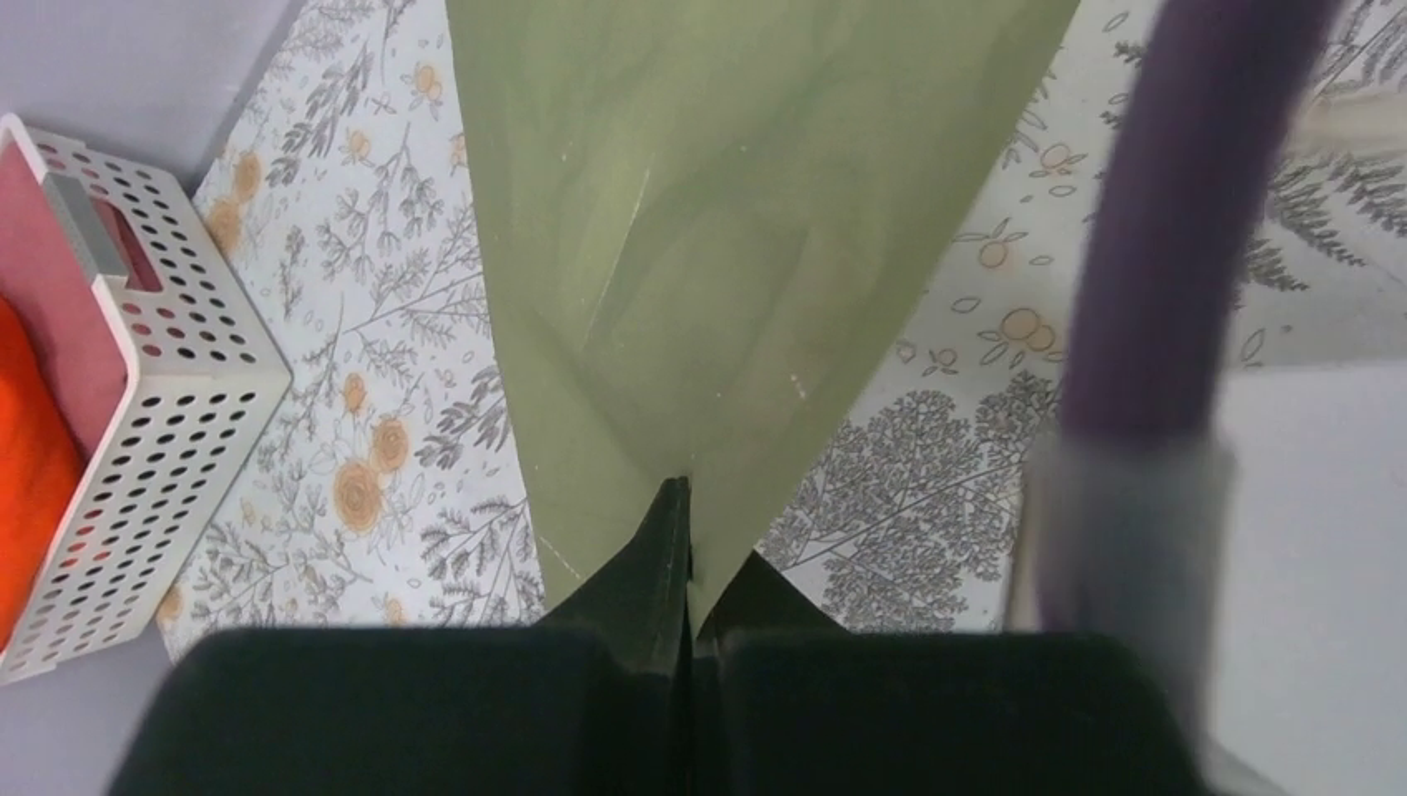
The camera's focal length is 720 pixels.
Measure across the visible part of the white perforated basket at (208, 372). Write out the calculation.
Physical span ≈ 30.4 cm
Opposite edges: (145, 166), (145, 624)
Span in pixels = 624 − 166 = 458 px
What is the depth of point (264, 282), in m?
0.421
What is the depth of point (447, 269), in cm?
34.7
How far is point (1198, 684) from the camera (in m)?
0.204
